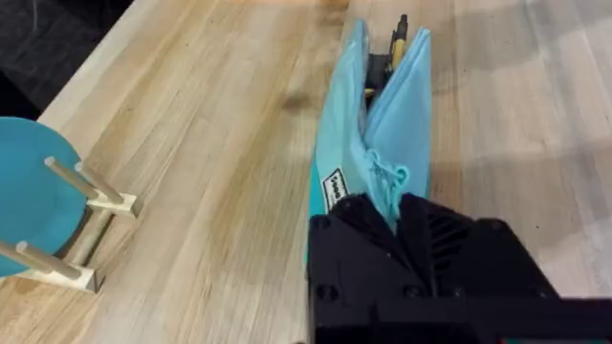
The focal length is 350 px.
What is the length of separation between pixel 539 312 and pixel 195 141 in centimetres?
32.4

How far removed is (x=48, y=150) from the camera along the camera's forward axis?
0.27 m

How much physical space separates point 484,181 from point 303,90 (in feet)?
0.67

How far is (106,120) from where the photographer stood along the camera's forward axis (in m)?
0.38

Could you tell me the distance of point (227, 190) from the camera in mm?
321

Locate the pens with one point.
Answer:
[395, 42]

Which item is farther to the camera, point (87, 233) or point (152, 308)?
point (87, 233)

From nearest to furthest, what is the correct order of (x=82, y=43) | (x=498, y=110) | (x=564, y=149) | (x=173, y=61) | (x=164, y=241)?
(x=164, y=241)
(x=564, y=149)
(x=498, y=110)
(x=173, y=61)
(x=82, y=43)

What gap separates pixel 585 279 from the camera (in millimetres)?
257

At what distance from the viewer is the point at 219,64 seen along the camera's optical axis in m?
0.42

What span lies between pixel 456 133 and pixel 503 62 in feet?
0.41

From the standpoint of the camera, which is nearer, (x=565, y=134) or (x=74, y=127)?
(x=565, y=134)

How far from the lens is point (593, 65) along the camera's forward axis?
378 millimetres

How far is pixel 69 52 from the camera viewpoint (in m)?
1.83

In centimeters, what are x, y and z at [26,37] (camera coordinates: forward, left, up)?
(192.7, 153.3, 76.4)

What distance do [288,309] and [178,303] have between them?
85 millimetres

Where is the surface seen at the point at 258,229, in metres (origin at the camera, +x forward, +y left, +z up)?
(0.297, 0.038, -0.046)

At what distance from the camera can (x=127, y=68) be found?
42.8cm
